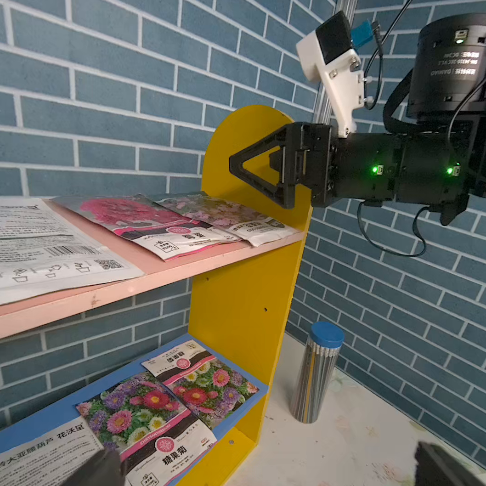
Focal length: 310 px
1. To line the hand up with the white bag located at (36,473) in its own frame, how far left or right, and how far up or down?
25.2 centimeters left and 24.3 centimeters down.
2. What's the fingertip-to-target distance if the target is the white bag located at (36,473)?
Around 38.0 centimeters.
